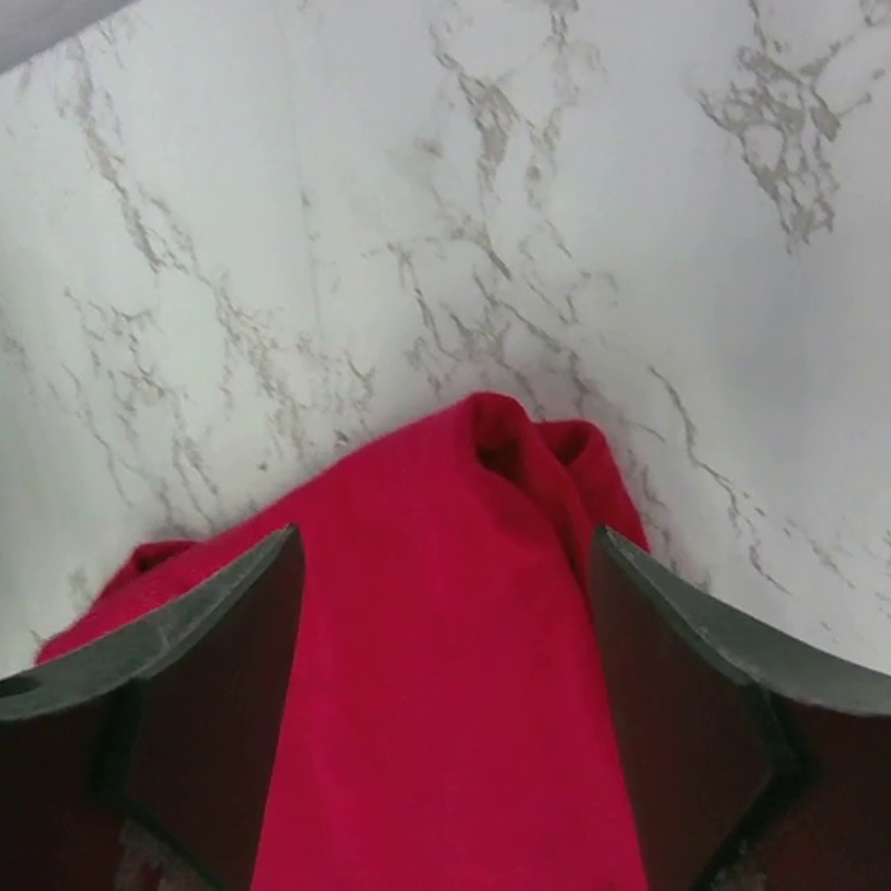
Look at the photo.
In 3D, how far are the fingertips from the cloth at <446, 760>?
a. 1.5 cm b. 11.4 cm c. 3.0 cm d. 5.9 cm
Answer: b. 11.4 cm
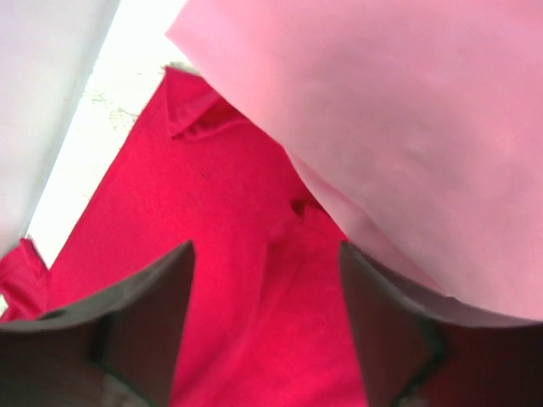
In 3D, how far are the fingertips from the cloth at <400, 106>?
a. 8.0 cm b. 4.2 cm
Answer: a. 8.0 cm
